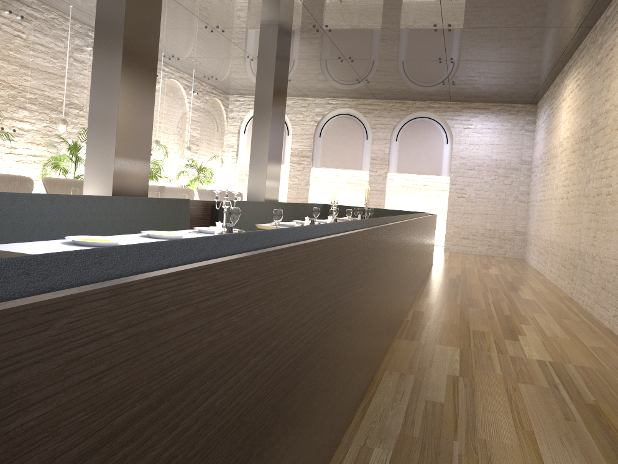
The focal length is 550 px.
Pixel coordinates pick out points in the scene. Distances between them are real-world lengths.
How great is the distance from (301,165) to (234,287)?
1426 cm

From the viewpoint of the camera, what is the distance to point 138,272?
1027 mm

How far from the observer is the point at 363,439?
2.65 meters

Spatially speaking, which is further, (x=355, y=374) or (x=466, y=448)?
(x=355, y=374)

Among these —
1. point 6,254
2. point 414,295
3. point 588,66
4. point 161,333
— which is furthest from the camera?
point 588,66

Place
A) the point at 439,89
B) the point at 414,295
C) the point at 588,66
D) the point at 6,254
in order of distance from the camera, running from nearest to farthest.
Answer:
the point at 6,254 → the point at 414,295 → the point at 588,66 → the point at 439,89

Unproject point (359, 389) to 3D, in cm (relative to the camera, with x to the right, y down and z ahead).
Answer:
(27, 85, 301)

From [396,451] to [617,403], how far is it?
176 cm

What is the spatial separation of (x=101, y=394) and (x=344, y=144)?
14557 millimetres

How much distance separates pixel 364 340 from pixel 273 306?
65.4 inches

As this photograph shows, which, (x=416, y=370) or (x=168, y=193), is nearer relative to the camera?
(x=416, y=370)

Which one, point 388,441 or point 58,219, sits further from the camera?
point 58,219

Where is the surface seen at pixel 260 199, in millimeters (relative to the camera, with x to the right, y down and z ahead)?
(-795, -523, 8966)

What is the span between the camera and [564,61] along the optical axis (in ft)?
31.4

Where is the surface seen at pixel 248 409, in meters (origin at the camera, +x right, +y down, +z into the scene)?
(-0.14, 0.42, 1.33)

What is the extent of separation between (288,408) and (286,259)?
49 centimetres

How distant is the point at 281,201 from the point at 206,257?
622 inches

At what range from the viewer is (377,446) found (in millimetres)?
2581

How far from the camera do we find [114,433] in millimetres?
798

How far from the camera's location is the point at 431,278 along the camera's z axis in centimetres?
859

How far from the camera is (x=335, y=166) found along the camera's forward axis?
49.6 feet

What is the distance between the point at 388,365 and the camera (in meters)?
3.87

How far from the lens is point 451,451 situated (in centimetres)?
259
